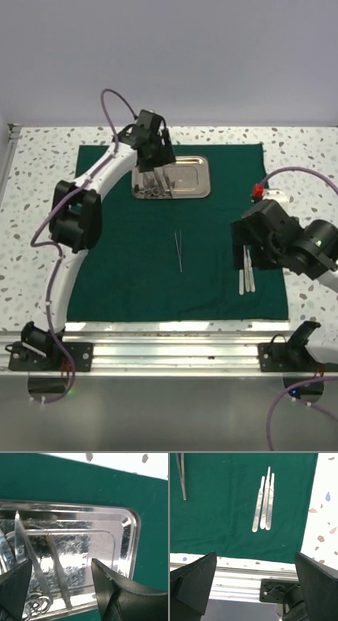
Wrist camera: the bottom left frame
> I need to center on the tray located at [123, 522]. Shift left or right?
right
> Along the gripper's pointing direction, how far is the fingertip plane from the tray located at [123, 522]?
82 millimetres
